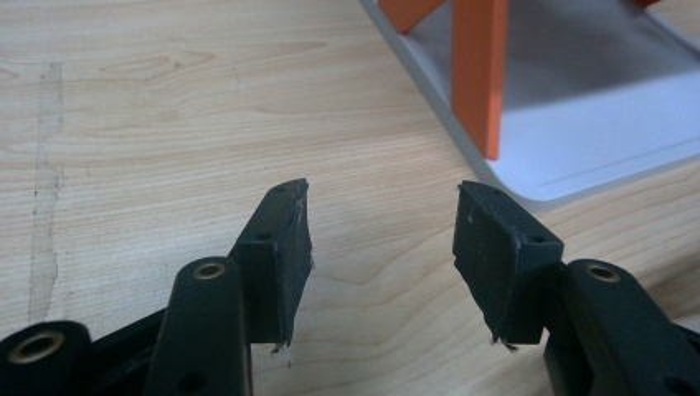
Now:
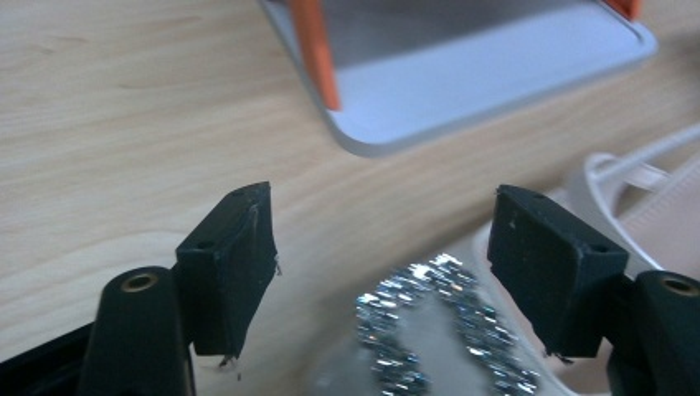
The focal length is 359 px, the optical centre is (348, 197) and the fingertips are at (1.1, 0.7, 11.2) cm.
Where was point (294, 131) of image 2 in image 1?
[443, 176]
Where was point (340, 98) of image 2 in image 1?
[499, 147]
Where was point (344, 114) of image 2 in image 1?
[499, 164]
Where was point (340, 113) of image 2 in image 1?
[497, 162]
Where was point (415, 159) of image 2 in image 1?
[568, 217]
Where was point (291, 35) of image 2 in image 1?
[431, 73]
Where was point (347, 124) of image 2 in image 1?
[506, 175]
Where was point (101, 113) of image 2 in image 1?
[239, 136]
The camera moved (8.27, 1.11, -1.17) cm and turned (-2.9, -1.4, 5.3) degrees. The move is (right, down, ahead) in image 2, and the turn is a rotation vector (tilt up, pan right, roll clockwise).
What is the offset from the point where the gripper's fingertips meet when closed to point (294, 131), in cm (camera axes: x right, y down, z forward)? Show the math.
Match in image 1: (443, 176)
Lens distortion: small
Corrected for the turn = (443, 176) rotated by (2.9, 1.4, -5.3) degrees = (450, 148)
Disparity in x = 450 - 294 = 156 px
Pixels from centre = 450 - 348 = 102 px
Depth = (focal length * move right - pixels from centre * move ahead) / disparity = (359 * 8.27 - 102 * (-1.17)) / 156 = (2968.93 - (-119.34)) / 156 = 3088.27 / 156 = 19.8 cm
Right of the camera = (x - centre x) * depth / focal length = (294 - 348) * 19.8 / 359 = -3.0 cm
Down from the camera = (y - centre y) * depth / focal length = (131 - 197) * 19.8 / 359 = -3.6 cm
From the fingertips = (right, down, depth) - fingertips = (-3.0, -3.6, 19.8) - (1.1, 0.7, 11.2) = (-4.1, -4.3, 8.6) cm
Between the fingers? no
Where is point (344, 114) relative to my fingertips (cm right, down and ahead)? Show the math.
Match in image 1: (499, 164)
Lens distortion: small
Corrected for the turn = (499, 164) rotated by (2.9, 1.4, -5.3) degrees = (506, 131)
Disparity in x = 506 - 344 = 162 px
Pixels from centre = 506 - 348 = 158 px
Depth = (focal length * move right - pixels from centre * move ahead) / disparity = (359 * 8.27 - 158 * (-1.17)) / 162 = (2968.93 - (-184.86)) / 162 = 3153.79 / 162 = 19.5 cm
Right of the camera = (x - centre x) * depth / focal length = (344 - 348) * 19.5 / 359 = -0.2 cm
Down from the camera = (y - centre y) * depth / focal length = (114 - 197) * 19.5 / 359 = -4.5 cm
From the fingertips = (right, down, depth) - fingertips = (-0.2, -4.5, 19.5) - (1.1, 0.7, 11.2) = (-1.3, -5.2, 8.3) cm
Between the fingers? no
